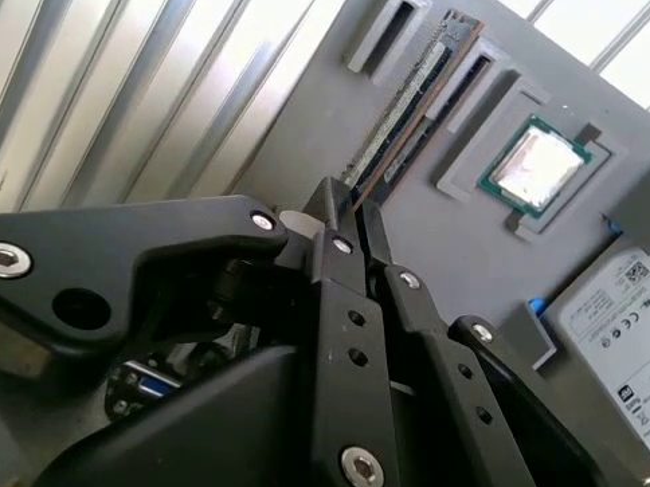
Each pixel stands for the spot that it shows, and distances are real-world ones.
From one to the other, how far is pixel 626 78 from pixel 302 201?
0.154 metres

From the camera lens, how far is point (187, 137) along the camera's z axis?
0.237 metres

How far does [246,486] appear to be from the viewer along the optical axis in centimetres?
6.3

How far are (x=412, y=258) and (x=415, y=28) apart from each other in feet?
0.379

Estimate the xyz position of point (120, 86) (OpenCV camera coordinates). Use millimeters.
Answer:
(-88, -67, 224)

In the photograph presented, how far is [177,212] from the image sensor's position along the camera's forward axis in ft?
0.315

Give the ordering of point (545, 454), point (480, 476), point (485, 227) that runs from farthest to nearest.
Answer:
point (485, 227) > point (545, 454) > point (480, 476)

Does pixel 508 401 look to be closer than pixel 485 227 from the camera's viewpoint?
Yes

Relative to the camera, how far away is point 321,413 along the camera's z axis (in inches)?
2.68

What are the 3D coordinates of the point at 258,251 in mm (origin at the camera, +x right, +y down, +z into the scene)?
(-13, 2, 105)

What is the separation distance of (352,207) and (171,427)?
0.097m

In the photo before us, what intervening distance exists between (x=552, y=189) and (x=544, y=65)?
55 millimetres

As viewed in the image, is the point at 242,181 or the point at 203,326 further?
the point at 242,181

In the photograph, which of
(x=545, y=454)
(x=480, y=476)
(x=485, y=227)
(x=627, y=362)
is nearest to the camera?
(x=480, y=476)

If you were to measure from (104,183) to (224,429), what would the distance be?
20.7 cm

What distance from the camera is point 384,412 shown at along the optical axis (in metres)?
0.074

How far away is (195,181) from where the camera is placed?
0.813 feet

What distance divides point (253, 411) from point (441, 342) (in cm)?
4.1

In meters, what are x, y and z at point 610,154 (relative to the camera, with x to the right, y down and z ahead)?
(0.125, -0.039, 0.233)

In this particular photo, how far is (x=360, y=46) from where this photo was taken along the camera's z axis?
19.4cm

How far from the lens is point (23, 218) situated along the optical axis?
0.074 m

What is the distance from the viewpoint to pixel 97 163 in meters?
0.241

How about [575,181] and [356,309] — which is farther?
[575,181]
